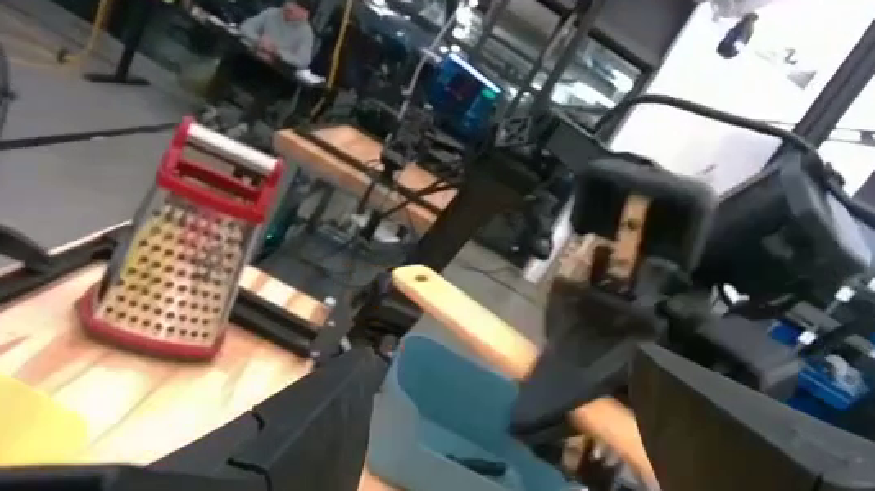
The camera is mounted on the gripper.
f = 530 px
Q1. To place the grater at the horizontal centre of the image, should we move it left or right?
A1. Right

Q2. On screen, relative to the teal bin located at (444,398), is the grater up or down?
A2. Up

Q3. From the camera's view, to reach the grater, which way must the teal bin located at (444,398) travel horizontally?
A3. Left

